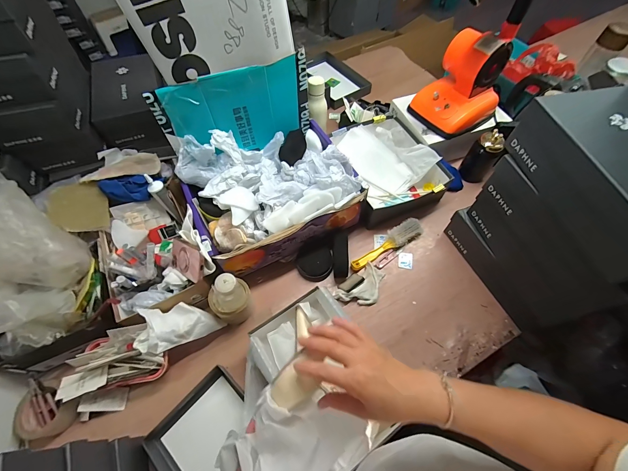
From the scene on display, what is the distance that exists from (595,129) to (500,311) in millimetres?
412

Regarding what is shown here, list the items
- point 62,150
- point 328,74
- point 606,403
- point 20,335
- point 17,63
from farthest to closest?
point 328,74 → point 606,403 → point 62,150 → point 17,63 → point 20,335

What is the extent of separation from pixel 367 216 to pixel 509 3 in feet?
1.965

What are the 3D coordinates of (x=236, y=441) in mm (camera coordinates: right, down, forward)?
(-100, 267, 367)

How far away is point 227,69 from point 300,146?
259mm

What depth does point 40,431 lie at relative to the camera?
550 mm

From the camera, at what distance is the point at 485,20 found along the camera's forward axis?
745mm

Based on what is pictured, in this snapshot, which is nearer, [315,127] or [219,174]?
[219,174]

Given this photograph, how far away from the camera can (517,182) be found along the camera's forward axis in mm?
528

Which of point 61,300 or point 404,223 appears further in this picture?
point 404,223

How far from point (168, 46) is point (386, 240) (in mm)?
642

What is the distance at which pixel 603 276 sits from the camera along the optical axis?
425mm

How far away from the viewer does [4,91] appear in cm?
62.1

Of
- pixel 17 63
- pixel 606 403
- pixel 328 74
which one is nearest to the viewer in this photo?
pixel 17 63

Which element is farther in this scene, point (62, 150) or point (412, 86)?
point (412, 86)

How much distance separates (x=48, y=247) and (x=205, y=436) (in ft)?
1.599

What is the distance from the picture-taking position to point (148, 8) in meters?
0.476

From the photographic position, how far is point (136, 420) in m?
0.595

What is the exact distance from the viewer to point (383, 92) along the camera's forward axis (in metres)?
1.098

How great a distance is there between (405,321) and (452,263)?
209 mm

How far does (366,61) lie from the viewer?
1195mm

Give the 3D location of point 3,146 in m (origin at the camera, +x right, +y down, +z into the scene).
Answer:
(-0.782, -0.225, 0.713)

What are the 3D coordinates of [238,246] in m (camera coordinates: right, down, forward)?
(-0.167, 0.024, 0.630)
